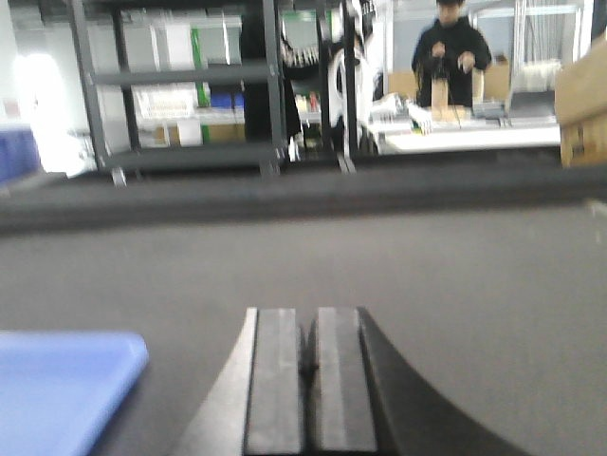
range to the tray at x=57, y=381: 47.1 cm
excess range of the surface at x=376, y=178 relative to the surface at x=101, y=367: 57.2 cm
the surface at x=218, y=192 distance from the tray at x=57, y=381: 59.5 cm
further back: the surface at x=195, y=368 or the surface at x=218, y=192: the surface at x=218, y=192
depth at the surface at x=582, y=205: 95.5 cm
